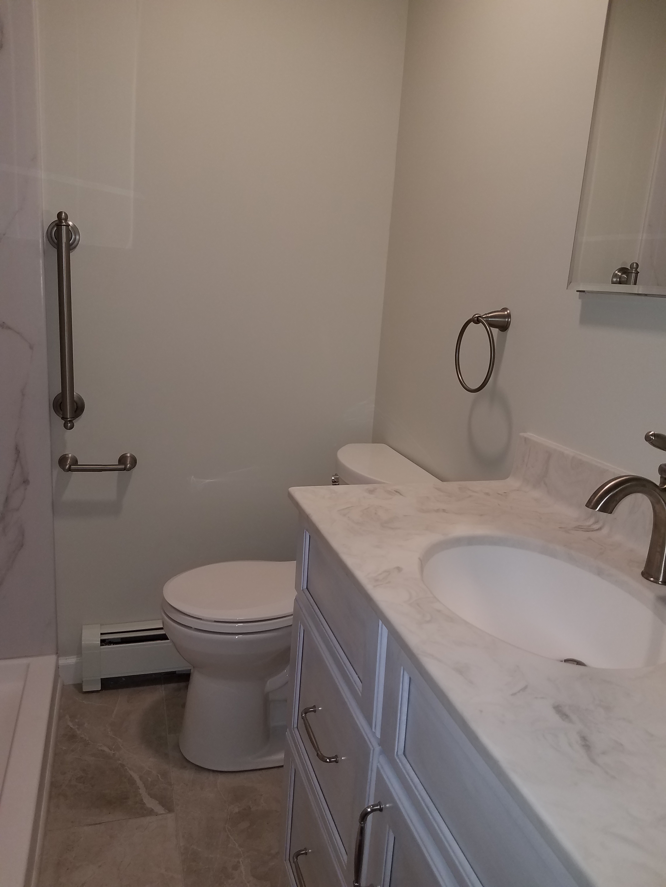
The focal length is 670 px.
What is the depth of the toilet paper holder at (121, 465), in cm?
190.2
